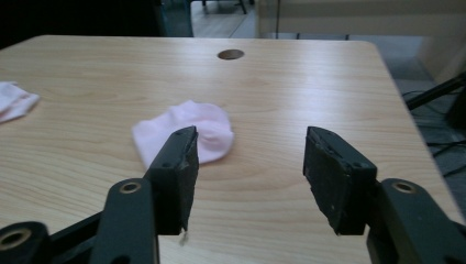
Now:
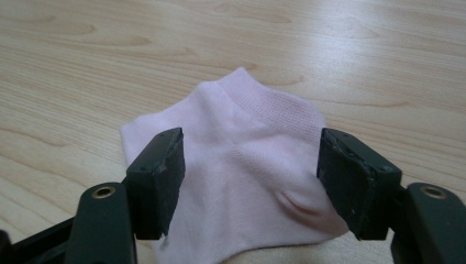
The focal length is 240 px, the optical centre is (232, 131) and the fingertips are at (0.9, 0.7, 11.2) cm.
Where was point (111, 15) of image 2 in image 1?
[125, 89]
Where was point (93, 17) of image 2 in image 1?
[115, 90]
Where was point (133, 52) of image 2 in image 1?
[137, 102]
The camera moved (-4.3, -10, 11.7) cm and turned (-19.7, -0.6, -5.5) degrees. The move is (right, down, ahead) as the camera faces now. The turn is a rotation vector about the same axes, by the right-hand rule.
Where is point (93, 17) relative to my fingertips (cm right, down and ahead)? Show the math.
Match in image 1: (115, 90)
Lens distortion: small
Without the rotation = (115, 90) rotated by (19.7, 0.6, 5.5) degrees = (111, -17)
Parallax in y = -17 − 17 = -34 px
Pixels from centre = -17 − 131 = -148 px
Depth = (focal length × move down − pixels from centre × move ahead) / parallax = (240 × (-10) − (-148) × 11.7) / (-34) = (-2400 − (-1731.6)) / (-34) = -668.4 / (-34) = 19.7 cm
Right of the camera ≈ -11.5 cm
Down from the camera ≈ -9.5 cm
Offset = (right, down, depth) − fingertips = (-11.5, -9.5, 19.7) − (0.9, 0.7, 11.2) = (-12.4, -10.2, 8.5) cm
Between the fingers? no
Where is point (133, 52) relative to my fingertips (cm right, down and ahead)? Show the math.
Match in image 1: (137, 102)
Lens distortion: small
Without the rotation = (137, 102) rotated by (19.7, 0.6, 5.5) degrees = (137, 1)
Parallax in y = 1 − 52 = -51 px
Pixels from centre = 1 − 131 = -130 px
Depth = (focal length × move down − pixels from centre × move ahead) / parallax = (240 × (-10) − (-130) × 11.7) / (-51) = (-2400 − (-1521)) / (-51) = -879 / (-51) = 17.2 cm
Right of the camera = (x − centre x) × depth / focal length = (133 − 232) × 17.2 / 240 = -7.1 cm
Down from the camera = (y − centre y) × depth / focal length = (52 − 131) × 17.2 / 240 = -5.7 cm
Offset = (right, down, depth) − fingertips = (-7.1, -5.7, 17.2) − (0.9, 0.7, 11.2) = (-8.0, -6.4, 6.0) cm
Between the fingers? no
